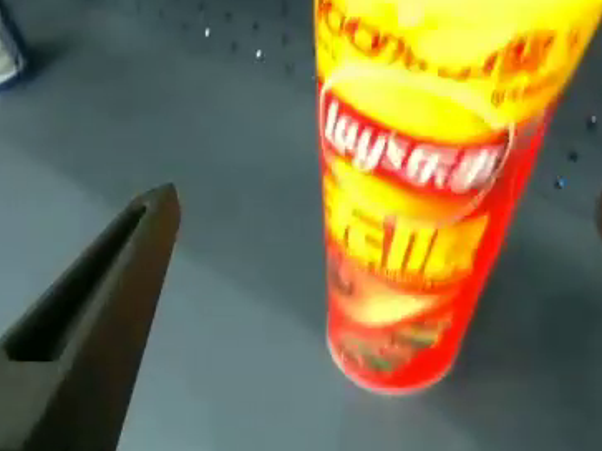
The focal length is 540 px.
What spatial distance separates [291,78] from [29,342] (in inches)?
12.52

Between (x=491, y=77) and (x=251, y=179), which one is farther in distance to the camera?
(x=251, y=179)

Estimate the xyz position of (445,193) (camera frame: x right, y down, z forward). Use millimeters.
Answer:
(35, -8, 128)

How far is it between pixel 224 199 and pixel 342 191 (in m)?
0.185

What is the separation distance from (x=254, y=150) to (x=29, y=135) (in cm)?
14.6

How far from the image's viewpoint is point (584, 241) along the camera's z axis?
29.4 cm

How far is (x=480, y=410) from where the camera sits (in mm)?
240

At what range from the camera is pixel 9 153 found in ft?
1.157

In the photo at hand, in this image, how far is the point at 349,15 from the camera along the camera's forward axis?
10.1 cm

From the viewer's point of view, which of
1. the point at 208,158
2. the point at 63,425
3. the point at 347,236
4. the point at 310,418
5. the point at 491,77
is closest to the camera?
the point at 63,425

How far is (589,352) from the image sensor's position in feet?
0.836

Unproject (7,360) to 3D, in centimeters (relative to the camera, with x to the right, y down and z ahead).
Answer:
(-4.1, 1.9, 8.0)

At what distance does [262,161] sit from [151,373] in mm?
144

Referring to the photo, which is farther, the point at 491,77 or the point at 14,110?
the point at 14,110

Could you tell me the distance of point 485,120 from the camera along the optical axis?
10.9 centimetres

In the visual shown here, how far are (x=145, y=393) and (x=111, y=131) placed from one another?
0.603 feet

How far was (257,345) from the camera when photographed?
0.865ft

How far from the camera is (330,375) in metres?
0.253

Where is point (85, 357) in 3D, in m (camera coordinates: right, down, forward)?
(-0.032, 0.019, 0.083)

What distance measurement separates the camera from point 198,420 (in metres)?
0.242

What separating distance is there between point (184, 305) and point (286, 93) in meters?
0.174

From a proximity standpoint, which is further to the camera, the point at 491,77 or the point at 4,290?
the point at 4,290

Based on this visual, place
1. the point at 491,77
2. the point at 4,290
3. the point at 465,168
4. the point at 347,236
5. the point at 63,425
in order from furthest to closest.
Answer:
1. the point at 4,290
2. the point at 347,236
3. the point at 465,168
4. the point at 491,77
5. the point at 63,425
